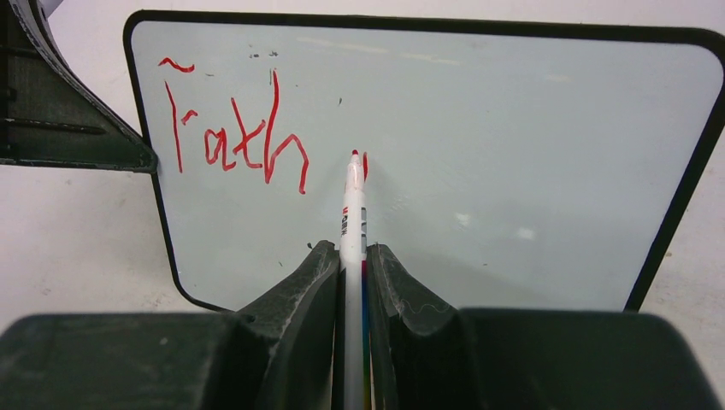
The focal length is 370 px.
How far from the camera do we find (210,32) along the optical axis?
20.2cm

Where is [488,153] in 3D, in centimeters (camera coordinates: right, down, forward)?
(6.2, -2.5, 17.9)

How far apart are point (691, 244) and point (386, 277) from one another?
30.6 centimetres

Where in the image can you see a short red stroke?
(364, 165)

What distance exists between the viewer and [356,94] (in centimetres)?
18.9

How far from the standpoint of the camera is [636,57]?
145mm

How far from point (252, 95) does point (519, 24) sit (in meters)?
0.140

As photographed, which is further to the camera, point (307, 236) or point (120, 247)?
point (120, 247)

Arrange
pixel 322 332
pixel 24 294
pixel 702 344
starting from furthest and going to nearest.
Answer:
pixel 24 294, pixel 702 344, pixel 322 332

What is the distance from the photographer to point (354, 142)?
200 millimetres

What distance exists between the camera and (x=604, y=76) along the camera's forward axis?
15.1cm

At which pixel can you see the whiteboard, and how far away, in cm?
[513, 128], 17.1 cm

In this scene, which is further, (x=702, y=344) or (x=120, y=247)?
(x=120, y=247)

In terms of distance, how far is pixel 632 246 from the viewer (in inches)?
6.81

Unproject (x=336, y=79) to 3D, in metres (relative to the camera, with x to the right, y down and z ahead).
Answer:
(-0.012, -0.064, 0.190)

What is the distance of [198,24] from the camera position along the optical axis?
20.3cm

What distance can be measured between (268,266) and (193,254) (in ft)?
0.208

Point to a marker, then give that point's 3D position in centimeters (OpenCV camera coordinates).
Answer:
(352,214), at (-0.3, 0.4, 14.5)

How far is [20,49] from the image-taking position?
198mm

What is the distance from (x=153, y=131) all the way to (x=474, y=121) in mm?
202
